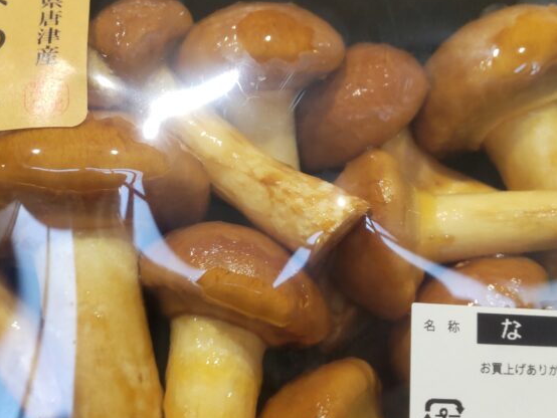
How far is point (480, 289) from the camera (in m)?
0.128
